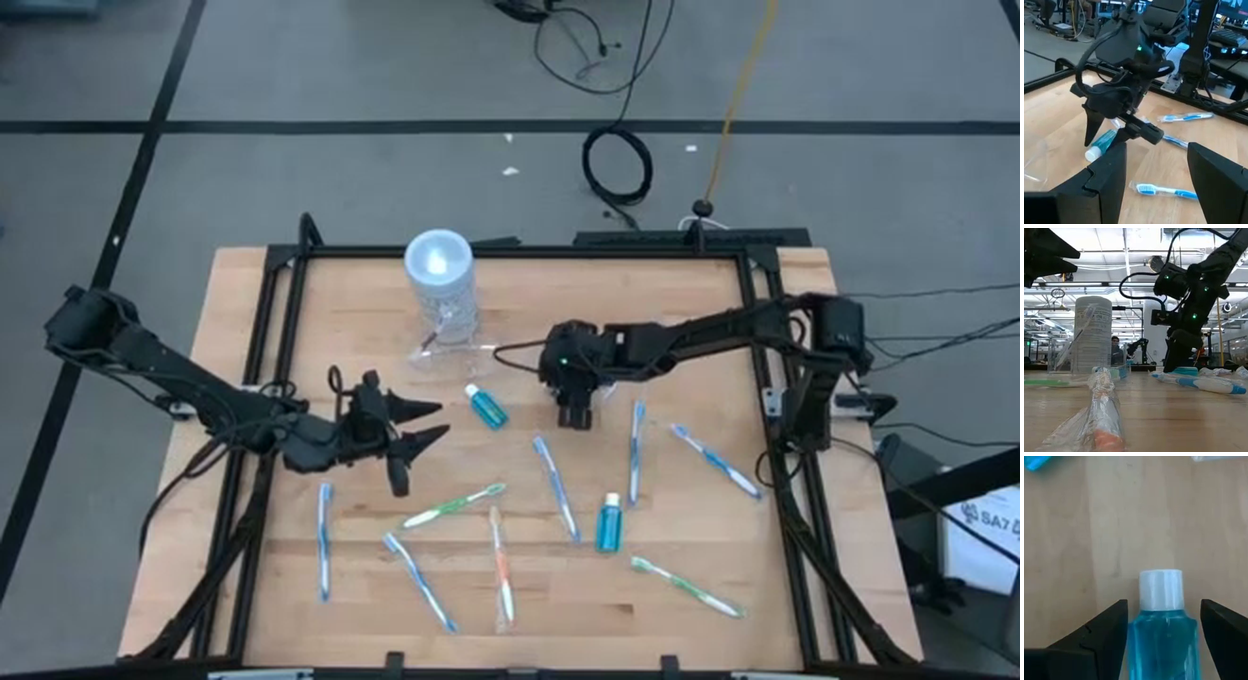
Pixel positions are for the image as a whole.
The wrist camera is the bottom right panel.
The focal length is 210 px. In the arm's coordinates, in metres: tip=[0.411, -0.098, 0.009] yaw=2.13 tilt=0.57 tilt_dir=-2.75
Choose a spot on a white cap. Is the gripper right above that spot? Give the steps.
White cap: pixel (1161, 591)
Spot straight below the gripper: (1164, 606)
Offset right in the picture ≈ -0.004 m
Offset up in the picture ≈ 0.006 m
Picture right, in the arm's axes = (cos(yaw), sin(yaw)) = (cos(2.13), sin(2.13)) = (-0.531, 0.848)
Picture up, in the arm's axes = (-sin(yaw), cos(yaw)) = (-0.848, -0.531)
Move = offset right × picture right + offset up × picture up = -0.004 × (-0.531, 0.848) + 0.006 × (-0.848, -0.531) = (-0.003, -0.007) m
Target = tip + move = (0.411, -0.098) + (-0.003, -0.007) = (0.408, -0.105) m
Length of the move = √((-0.003)² + (-0.007)²) = 0.008 m
Lined up (within 0.02 m)? 0.008 < 0.02, so yes
